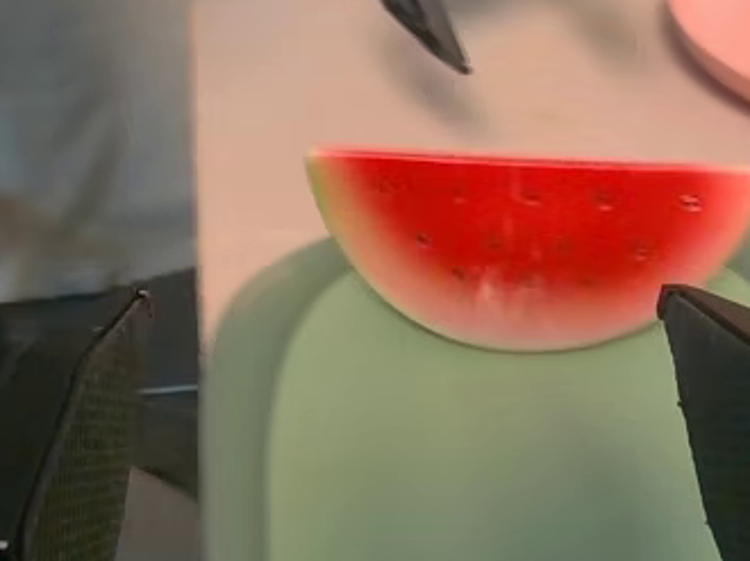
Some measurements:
Q: Suppose the camera sits at the origin with axes x forward, y left, z up. Where, in millimetres, is the watermelon?
A: (260, -59, 3)
